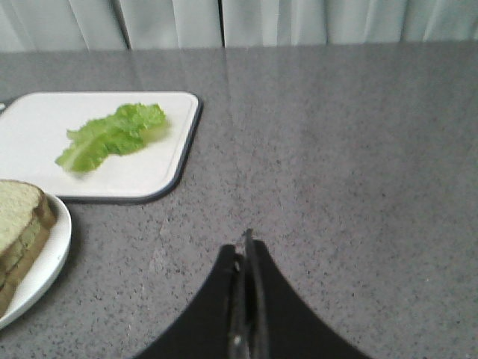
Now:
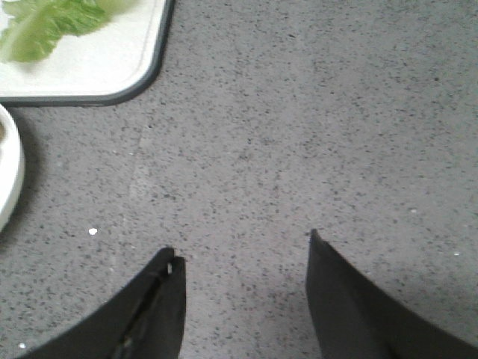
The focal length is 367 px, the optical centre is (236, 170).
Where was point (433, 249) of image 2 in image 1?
[381, 316]
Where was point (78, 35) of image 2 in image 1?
[120, 155]
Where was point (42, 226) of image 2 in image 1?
[76, 291]
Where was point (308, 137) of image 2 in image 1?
[289, 232]
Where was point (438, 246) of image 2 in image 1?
[385, 313]
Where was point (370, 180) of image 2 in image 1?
[335, 264]
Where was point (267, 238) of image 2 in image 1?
hidden
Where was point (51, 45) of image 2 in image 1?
[100, 161]
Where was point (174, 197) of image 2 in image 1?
[183, 272]
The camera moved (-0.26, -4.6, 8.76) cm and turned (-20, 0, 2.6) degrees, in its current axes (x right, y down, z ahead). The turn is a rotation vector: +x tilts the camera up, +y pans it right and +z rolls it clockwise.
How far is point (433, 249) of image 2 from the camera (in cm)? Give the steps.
In image 1: (381, 316)
Lens distortion: small
Without the rotation = (381, 316) rotated by (20, 0, -2.6) degrees = (374, 175)
Disparity in y = 175 - 249 = -74 px
Pixels from centre = 175 - 170 = 5 px
Depth = (focal length × move down - pixels from centre × move ahead) / disparity = (367 × (-4.6) - 5 × 8.76) / (-74) = (-1688.2 - 43.8) / (-74) = -1732 / (-74) = 23.4 cm
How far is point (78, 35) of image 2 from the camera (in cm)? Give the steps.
In image 1: (120, 155)
Lens distortion: small
Without the rotation = (120, 155) rotated by (20, 0, -2.6) degrees = (107, 25)
Disparity in x = 107 - 78 = 29 px
Pixels from centre = 107 - 236 = -129 px
Depth = (focal length × move right - pixels from centre × move ahead) / disparity = (367 × (-0.26) - (-129) × 8.76) / 29 = (-95.42 - (-1130.04)) / 29 = 1034.62 / 29 = 35.7 cm
